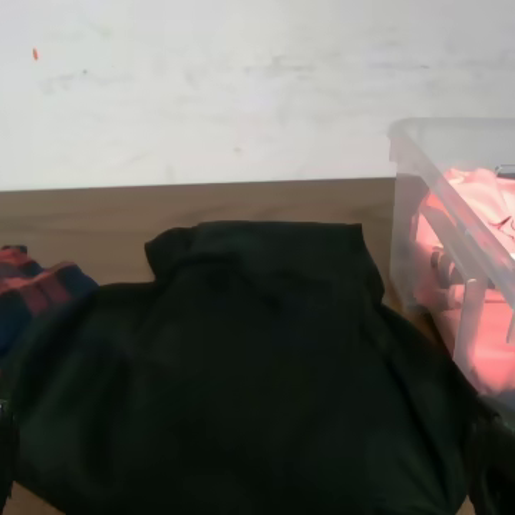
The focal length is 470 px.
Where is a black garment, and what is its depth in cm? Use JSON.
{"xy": [233, 392], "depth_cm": 26.7}
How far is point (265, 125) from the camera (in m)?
0.577
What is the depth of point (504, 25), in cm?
52.8
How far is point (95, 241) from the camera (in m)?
0.489
